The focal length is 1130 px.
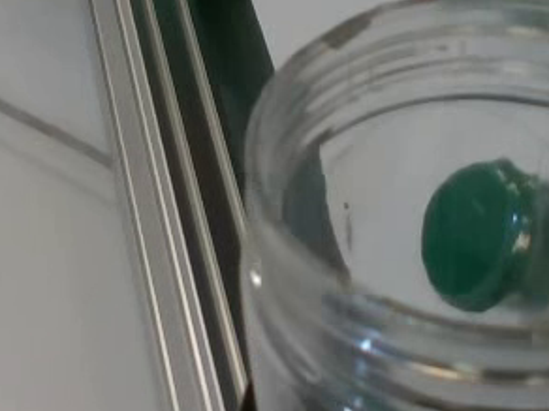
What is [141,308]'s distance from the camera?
68.6 centimetres

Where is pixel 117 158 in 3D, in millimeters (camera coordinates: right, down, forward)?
(-104, -31, 752)

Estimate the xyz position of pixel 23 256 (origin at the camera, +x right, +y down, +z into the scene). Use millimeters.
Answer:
(-154, 31, 690)

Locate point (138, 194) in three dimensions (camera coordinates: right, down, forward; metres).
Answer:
(-0.085, -0.007, 0.707)

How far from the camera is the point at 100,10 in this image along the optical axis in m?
0.82

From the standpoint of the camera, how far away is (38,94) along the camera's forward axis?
788 mm

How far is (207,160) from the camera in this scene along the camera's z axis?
70.3 cm

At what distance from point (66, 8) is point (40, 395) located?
35.1 centimetres

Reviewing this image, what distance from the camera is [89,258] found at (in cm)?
71.3

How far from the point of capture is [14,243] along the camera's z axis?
0.69m

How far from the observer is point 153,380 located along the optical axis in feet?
2.18

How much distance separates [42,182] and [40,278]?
0.08 metres

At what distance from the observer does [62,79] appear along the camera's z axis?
2.659 ft

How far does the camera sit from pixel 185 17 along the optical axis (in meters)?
0.80
